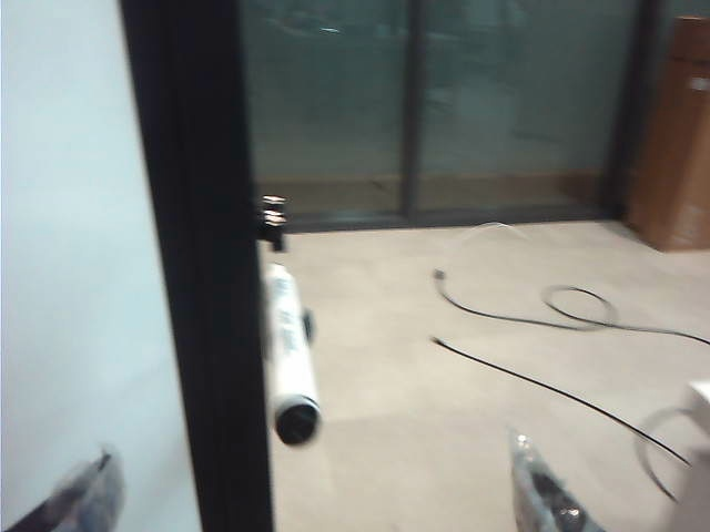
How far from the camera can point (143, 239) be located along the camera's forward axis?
0.616 feet

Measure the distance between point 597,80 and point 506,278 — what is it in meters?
1.00

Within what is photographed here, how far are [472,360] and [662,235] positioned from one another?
4.173ft

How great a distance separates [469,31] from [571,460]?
64.93 inches

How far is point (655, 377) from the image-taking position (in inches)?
59.75

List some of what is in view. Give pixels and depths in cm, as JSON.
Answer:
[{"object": "pen", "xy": [288, 354], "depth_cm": 19.2}, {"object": "small black bracket", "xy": [273, 217], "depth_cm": 19.2}, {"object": "brown box", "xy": [678, 133], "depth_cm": 208.5}]

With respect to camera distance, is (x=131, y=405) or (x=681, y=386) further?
(x=681, y=386)

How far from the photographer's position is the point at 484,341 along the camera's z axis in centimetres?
164.4

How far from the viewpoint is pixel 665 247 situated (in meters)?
2.23

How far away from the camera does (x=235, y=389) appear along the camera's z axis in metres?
0.21

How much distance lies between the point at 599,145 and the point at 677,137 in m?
0.35

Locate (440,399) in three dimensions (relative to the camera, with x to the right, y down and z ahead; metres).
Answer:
(0.219, 0.371, 1.386)

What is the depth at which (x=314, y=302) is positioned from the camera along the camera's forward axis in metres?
1.82

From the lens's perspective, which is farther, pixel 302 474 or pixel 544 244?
pixel 544 244

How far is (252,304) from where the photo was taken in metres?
0.19

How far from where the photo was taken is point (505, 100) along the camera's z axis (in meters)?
2.21

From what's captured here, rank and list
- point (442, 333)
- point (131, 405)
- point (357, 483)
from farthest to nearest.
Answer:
1. point (442, 333)
2. point (357, 483)
3. point (131, 405)

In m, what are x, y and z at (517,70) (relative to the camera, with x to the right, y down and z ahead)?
(0.666, -0.828, 2.160)
